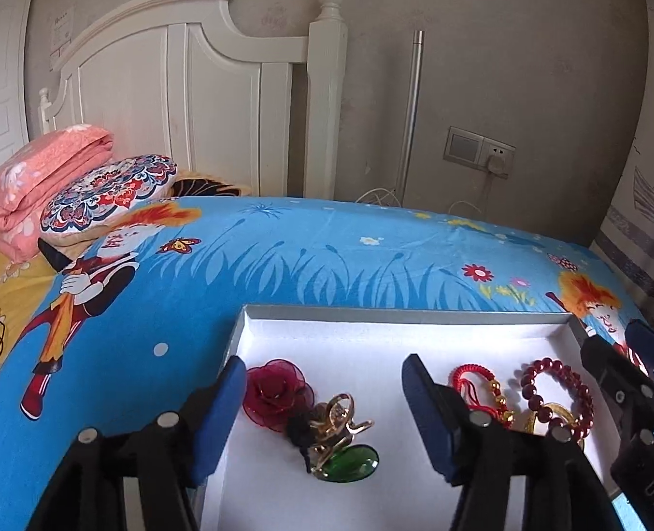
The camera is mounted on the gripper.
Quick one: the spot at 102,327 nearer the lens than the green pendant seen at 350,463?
no
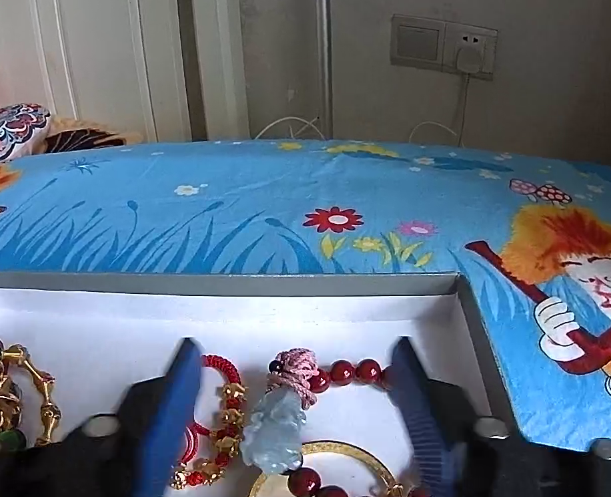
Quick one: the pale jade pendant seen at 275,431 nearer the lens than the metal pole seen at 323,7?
yes
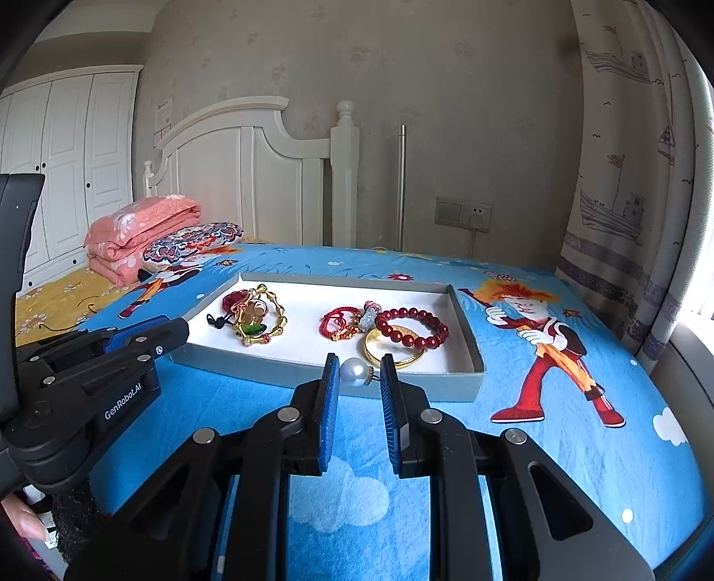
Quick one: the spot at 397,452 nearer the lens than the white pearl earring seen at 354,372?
yes
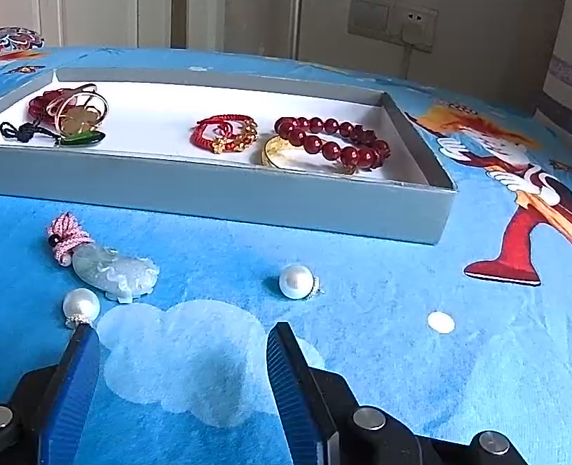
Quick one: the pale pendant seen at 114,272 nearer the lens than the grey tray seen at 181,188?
yes
